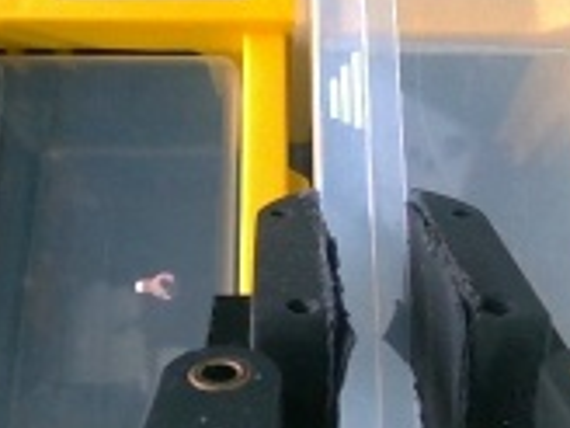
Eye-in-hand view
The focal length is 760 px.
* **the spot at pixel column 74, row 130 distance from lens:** 207 millimeters
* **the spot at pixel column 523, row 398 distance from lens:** 79 millimeters
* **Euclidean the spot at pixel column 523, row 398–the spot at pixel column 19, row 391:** 139 millimeters
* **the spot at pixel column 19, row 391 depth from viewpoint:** 184 millimeters
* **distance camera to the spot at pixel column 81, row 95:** 210 millimeters
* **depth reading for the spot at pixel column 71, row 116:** 208 millimeters
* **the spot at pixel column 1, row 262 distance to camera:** 195 millimeters
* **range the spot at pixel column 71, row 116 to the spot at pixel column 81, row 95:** 7 millimeters
